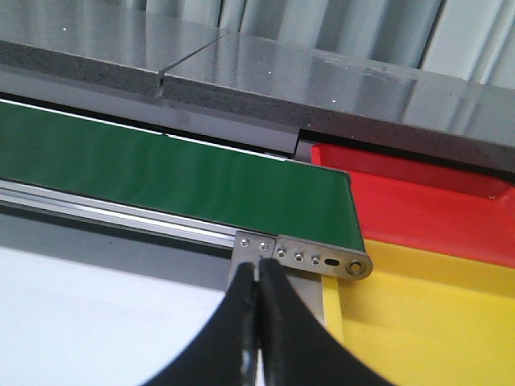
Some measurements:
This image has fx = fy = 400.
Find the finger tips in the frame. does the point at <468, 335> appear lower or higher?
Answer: Lower.
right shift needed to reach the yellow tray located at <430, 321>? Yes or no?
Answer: Yes.
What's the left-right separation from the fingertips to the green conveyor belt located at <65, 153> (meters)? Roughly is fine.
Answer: Left 0.19 m.
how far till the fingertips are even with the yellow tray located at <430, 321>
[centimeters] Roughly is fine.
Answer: 20 cm.
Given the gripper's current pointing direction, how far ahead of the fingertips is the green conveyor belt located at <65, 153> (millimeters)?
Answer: 268 mm.
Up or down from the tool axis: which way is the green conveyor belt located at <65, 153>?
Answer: Down.
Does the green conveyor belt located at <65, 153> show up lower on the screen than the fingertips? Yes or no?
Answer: No.
